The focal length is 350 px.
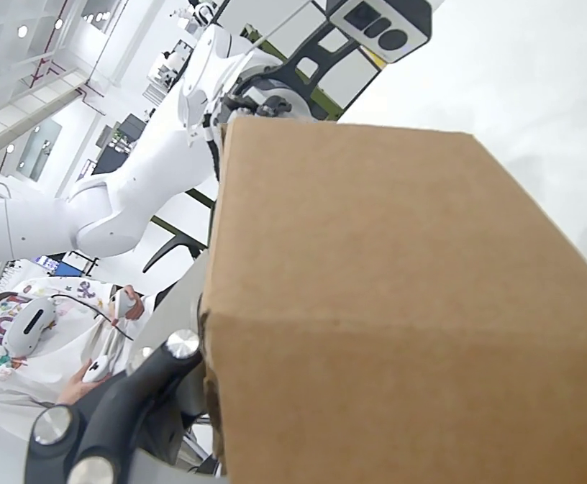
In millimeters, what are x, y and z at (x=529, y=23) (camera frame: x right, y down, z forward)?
(247, -228, 373)

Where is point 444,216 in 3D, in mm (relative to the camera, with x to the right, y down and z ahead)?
(35, -6, 85)

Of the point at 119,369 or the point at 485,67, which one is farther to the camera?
the point at 119,369

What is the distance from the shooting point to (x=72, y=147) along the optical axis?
16.092ft

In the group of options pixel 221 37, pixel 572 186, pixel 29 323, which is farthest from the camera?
pixel 29 323

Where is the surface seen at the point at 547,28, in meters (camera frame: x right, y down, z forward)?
(0.251, -0.211, 0.353)

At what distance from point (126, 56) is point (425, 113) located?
601.4 centimetres

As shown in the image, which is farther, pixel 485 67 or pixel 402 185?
pixel 485 67

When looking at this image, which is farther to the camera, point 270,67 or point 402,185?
point 270,67

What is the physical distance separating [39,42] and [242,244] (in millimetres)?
7284

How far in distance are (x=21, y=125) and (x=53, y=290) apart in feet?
18.262

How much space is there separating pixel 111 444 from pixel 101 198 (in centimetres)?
47.4

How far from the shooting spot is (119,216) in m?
0.450

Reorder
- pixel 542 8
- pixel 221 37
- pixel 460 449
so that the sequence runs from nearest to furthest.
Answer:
pixel 460 449, pixel 221 37, pixel 542 8

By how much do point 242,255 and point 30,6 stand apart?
22.237 ft

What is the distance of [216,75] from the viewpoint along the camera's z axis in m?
0.299

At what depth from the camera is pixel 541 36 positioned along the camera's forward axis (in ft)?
1.164

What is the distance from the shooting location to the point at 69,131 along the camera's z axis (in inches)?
192.20

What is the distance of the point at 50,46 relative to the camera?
5049mm

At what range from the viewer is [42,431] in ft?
0.198

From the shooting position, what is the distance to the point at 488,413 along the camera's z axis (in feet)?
0.190

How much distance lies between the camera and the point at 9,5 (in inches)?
157.40

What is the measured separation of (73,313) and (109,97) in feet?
17.614
